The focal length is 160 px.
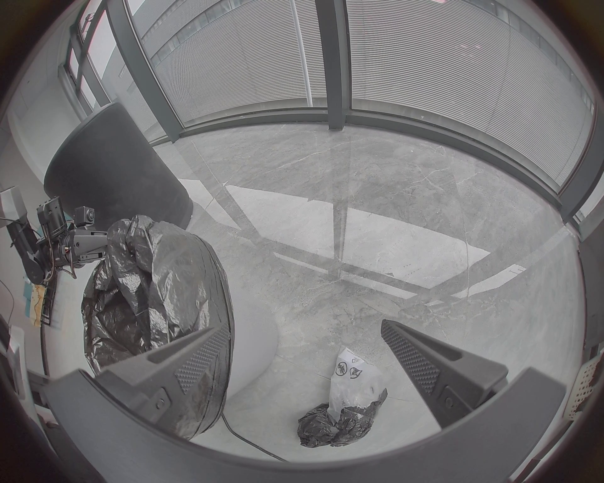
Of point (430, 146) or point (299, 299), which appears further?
point (430, 146)

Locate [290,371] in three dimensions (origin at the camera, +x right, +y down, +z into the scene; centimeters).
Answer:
(-2.1, 23.8, 25.3)

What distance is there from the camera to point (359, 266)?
320mm

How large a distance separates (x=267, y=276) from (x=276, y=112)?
2.817 feet

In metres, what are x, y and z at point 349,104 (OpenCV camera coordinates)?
(0.202, -0.590, 0.555)

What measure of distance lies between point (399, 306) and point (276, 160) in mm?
578

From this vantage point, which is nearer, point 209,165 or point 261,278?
point 261,278

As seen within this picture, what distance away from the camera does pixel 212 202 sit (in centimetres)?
50.9

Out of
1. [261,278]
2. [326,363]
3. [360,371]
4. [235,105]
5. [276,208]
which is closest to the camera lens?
[360,371]

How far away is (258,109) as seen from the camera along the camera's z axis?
77.9 cm

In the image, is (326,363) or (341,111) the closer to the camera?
(326,363)

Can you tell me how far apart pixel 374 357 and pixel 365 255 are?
0.645 feet

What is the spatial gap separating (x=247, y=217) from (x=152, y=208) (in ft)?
0.897

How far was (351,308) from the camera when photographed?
286 mm

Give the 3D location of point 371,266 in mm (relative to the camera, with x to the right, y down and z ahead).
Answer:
(140, 49, 314)

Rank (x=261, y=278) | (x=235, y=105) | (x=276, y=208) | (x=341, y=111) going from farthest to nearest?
(x=235, y=105), (x=341, y=111), (x=276, y=208), (x=261, y=278)

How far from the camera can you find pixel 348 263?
327 millimetres

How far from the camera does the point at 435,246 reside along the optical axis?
303 millimetres

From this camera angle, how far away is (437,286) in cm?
26.4

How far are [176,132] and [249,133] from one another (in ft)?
3.046

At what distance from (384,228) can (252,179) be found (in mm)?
436

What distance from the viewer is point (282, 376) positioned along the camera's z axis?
250mm

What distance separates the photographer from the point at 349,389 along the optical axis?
184 mm
